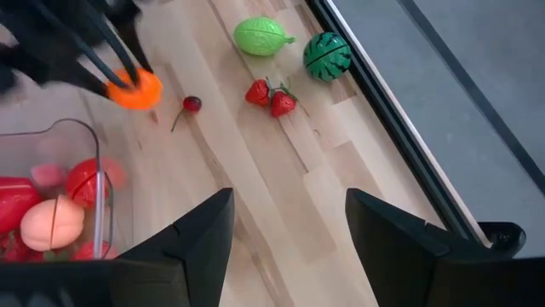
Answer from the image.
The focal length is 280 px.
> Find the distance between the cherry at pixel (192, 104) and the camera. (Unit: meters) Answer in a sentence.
The distance from the camera to the cherry at pixel (192, 104) is 0.348 m.
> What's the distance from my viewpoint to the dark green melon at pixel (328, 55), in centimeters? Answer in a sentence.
From where the picture was taken, the dark green melon at pixel (328, 55) is about 34.4 cm away.
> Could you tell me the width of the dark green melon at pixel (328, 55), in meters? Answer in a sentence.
The breadth of the dark green melon at pixel (328, 55) is about 0.058 m.
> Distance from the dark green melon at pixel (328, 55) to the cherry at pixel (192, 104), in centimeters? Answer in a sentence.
The direct distance between the cherry at pixel (192, 104) and the dark green melon at pixel (328, 55) works out to 18.0 cm.
